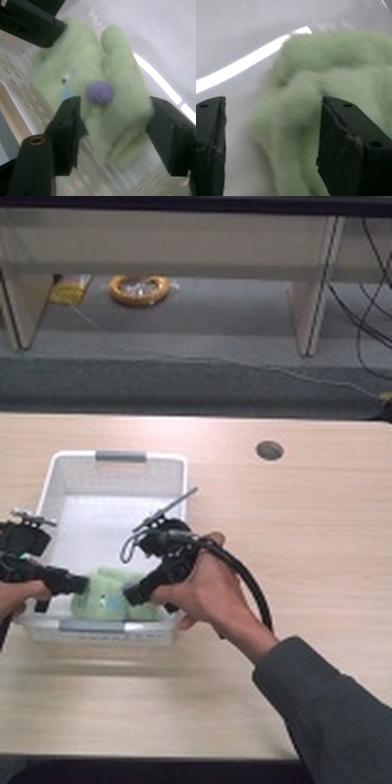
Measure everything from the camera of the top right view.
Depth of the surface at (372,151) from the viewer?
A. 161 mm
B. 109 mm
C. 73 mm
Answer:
C. 73 mm
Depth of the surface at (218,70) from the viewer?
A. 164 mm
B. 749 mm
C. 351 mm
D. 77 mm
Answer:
A. 164 mm
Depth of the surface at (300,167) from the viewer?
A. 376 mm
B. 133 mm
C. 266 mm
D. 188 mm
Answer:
B. 133 mm
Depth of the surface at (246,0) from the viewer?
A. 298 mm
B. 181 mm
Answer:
B. 181 mm
